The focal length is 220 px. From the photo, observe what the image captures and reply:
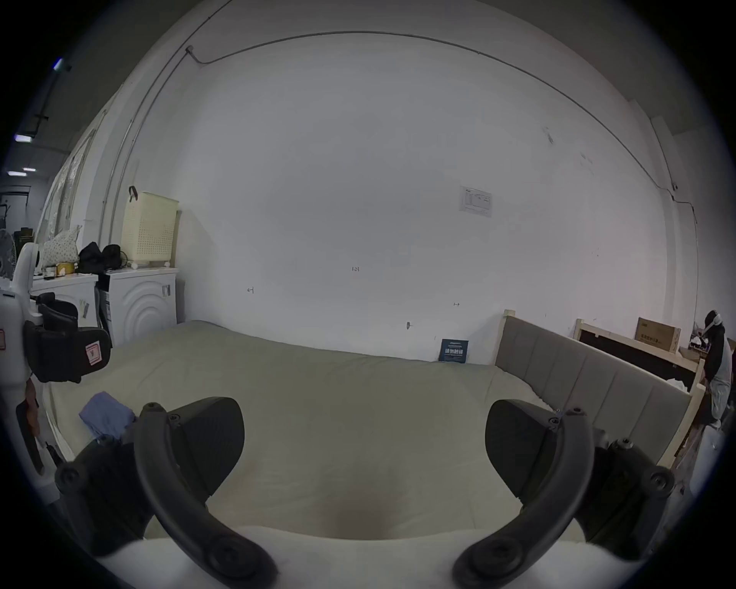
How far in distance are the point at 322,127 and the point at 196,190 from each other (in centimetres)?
101.2

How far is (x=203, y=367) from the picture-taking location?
0.692m

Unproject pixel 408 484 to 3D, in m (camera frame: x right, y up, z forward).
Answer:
(0.093, -0.435, 0.370)

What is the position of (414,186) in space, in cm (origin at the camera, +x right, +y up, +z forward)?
(27.1, 62.4, 114.5)

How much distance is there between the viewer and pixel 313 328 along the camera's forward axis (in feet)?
4.065

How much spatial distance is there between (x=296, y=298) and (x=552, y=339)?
1336 mm

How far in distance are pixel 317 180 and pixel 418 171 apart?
23.43 inches

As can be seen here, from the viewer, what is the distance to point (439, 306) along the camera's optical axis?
1221mm

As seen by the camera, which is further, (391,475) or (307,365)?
(307,365)

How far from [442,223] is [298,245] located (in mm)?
846

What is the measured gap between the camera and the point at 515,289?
3.930 feet

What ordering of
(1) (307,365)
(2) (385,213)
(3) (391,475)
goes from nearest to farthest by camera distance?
(3) (391,475), (1) (307,365), (2) (385,213)

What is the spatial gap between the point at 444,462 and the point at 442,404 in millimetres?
299

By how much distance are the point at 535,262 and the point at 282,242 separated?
5.359 feet

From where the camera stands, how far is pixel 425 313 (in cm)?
122.6

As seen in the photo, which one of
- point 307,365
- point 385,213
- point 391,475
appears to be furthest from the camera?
point 385,213

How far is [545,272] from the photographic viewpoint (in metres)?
1.180

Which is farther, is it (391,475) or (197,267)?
(197,267)

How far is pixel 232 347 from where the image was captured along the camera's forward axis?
949 mm

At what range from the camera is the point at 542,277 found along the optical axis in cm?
118.5

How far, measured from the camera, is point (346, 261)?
119.9 cm

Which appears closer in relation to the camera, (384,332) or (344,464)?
(344,464)

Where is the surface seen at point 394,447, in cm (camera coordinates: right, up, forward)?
(7.1, -41.5, 49.6)
